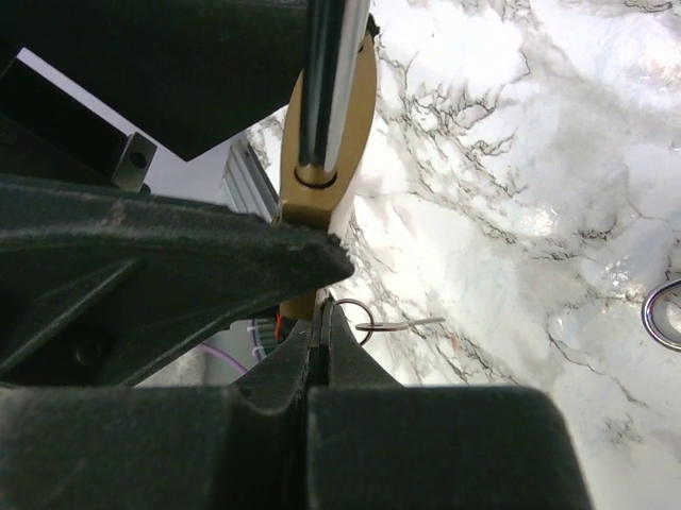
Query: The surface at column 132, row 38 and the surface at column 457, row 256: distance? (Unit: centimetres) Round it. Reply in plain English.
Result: The segment joining the surface at column 132, row 38 and the surface at column 457, row 256 has a length of 23 cm.
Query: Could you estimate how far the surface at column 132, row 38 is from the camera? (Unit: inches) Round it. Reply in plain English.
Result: Relative to the camera, the surface at column 132, row 38 sits at a depth of 4 in.
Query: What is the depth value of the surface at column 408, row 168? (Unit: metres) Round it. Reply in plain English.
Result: The surface at column 408, row 168 appears at a camera distance of 0.32 m.
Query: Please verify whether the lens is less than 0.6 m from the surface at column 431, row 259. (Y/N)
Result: Y.
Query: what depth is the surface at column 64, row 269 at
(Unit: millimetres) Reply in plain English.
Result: The z-distance from the camera to the surface at column 64, row 269 is 75 mm.
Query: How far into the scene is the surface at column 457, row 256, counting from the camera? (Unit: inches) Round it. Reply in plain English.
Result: Measured from the camera, the surface at column 457, row 256 is 11 in away.
